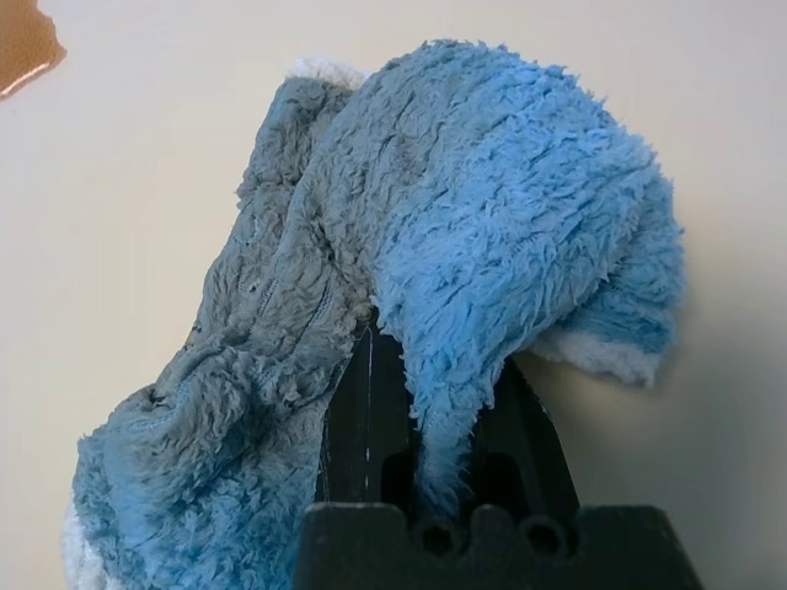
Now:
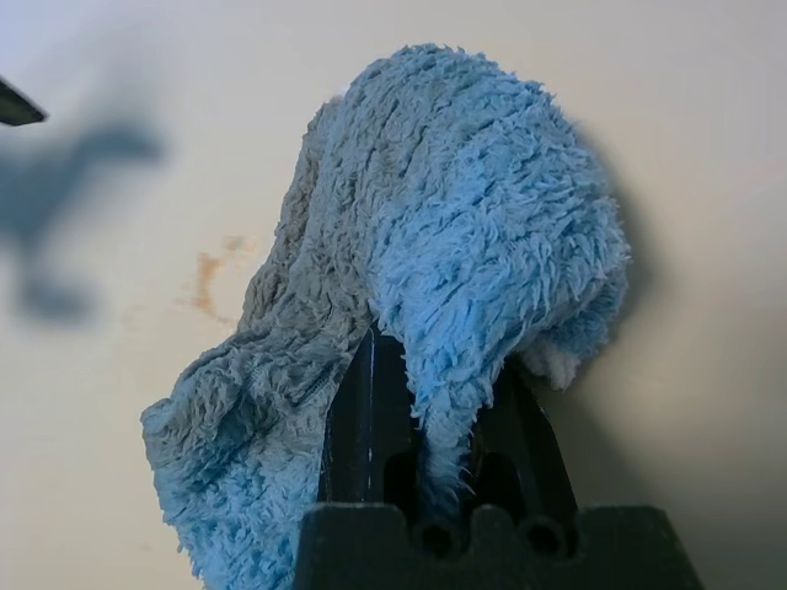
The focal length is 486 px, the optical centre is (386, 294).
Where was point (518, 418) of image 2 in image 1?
on the gripper
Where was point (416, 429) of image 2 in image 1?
on the gripper
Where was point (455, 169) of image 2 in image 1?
moved
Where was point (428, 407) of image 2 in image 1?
moved
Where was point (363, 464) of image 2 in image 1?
on the gripper
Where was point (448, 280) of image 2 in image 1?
moved
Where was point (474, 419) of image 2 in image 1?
on the gripper
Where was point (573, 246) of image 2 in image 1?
moved
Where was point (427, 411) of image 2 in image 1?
moved
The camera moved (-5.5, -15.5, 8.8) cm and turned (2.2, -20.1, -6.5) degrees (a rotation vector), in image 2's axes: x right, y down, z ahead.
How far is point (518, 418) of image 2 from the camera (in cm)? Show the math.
Same point in image 1: it moves with the camera, so can't triangulate
Depth by eye: about 8.3 cm
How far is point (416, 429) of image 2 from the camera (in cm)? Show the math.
Same point in image 1: it moves with the camera, so can't triangulate
Depth by eye: about 8.1 cm
